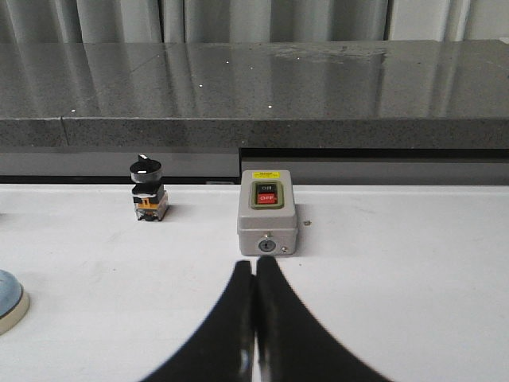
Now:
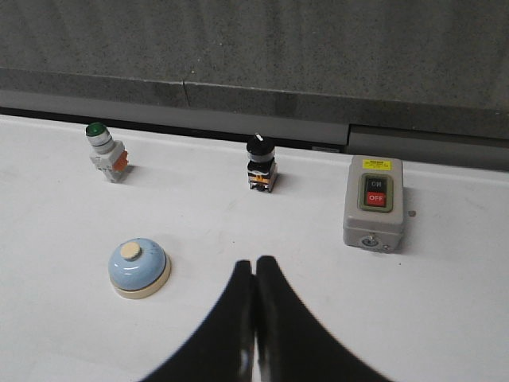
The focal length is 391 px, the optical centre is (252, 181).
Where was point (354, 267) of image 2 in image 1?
hidden
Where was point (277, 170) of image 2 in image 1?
[168, 202]
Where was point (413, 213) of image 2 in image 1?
[307, 222]
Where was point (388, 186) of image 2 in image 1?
[278, 188]
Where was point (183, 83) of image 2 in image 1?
[61, 118]
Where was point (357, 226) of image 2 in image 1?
[251, 226]
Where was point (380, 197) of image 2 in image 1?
[271, 197]
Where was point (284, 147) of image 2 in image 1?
[176, 184]
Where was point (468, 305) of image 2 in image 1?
[373, 291]
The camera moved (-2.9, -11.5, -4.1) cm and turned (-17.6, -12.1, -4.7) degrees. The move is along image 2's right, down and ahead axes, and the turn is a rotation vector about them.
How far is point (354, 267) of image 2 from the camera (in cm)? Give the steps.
In image 1: hidden, so can't triangulate
Depth by eye ≈ 41.4 cm
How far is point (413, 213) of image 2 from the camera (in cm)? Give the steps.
In image 1: (307, 222)
Lens distortion: small
With the camera's turn undone = (307, 222) rotated by (17.6, 12.1, 4.7) degrees = (398, 108)
Disparity in y = 108 − 213 = -105 px
Pixels from centre = 108 − 181 = -73 px
Depth = (focal length × move down − pixels from centre × move ahead) ÷ disparity = (391 × (-11.5) − (-73) × (-4.1)) ÷ (-105) = (-4496.5 − 299.3) ÷ (-105) = -4795.8 ÷ (-105) = 45.7 cm
